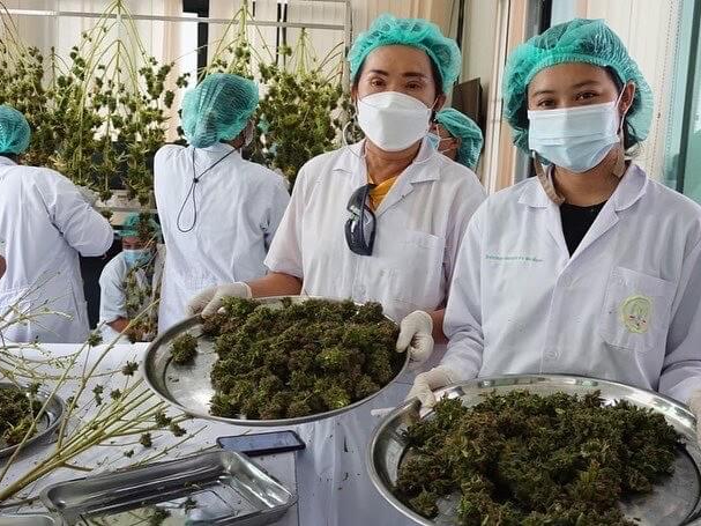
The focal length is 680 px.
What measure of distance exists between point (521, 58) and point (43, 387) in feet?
4.35

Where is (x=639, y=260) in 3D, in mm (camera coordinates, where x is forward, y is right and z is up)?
(1365, 591, 5)

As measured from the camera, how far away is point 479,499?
93cm

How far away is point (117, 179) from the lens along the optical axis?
3634 millimetres

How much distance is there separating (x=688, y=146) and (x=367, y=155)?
1.19m

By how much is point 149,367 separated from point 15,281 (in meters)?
2.15

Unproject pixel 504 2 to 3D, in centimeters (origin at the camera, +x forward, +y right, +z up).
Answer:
(432, 99, 167)

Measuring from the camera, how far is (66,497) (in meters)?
1.14

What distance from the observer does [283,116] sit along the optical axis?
9.19 feet

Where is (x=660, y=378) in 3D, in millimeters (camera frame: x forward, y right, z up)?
(1384, 644, -240)

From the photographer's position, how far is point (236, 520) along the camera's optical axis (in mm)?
1083

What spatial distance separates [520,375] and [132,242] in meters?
2.45

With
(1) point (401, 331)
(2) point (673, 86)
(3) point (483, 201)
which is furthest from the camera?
(2) point (673, 86)

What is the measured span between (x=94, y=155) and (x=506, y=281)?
2175 millimetres

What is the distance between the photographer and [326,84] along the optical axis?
2.98 m

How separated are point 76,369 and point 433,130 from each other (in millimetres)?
1939

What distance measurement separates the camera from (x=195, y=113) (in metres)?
2.79

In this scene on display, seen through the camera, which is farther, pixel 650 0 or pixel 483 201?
pixel 650 0

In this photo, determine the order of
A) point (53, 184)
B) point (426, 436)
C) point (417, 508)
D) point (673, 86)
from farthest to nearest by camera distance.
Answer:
point (53, 184)
point (673, 86)
point (426, 436)
point (417, 508)

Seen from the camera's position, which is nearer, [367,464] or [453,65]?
[367,464]

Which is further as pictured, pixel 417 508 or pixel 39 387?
pixel 39 387

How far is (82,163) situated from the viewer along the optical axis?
9.30 ft

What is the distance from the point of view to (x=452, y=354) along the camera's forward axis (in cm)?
149
